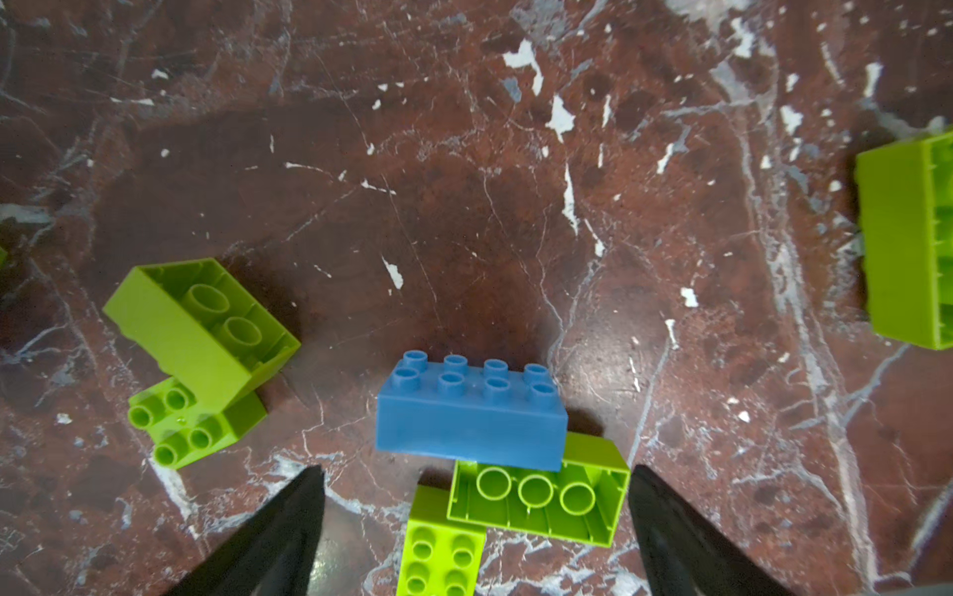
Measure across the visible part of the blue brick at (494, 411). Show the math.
True span ≈ 6.3 cm
Edges: (377, 398), (567, 420)
Span in pixels = √((567 - 377)² + (420 - 398)²) = 191 px
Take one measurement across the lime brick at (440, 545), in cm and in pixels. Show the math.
True span ≈ 3.1 cm
Edges: (405, 540), (481, 552)
Span in pixels = √((481 - 405)² + (552 - 540)²) = 77 px
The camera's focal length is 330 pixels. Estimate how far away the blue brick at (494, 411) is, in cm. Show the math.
Distance = focal length · true span / span in pixels = 330 · 6.3 / 191 = 10.9 cm
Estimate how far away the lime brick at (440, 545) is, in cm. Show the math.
Distance = focal length · true span / span in pixels = 330 · 3.1 / 77 = 13.3 cm
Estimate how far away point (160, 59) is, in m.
0.123
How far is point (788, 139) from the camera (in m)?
0.121
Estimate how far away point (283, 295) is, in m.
0.138
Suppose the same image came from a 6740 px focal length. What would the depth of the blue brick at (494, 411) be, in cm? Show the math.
Distance = focal length · true span / span in pixels = 6740 · 6.3 / 191 = 222.3 cm
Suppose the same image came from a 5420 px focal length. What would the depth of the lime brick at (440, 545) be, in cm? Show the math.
Distance = focal length · true span / span in pixels = 5420 · 3.1 / 77 = 218.2 cm
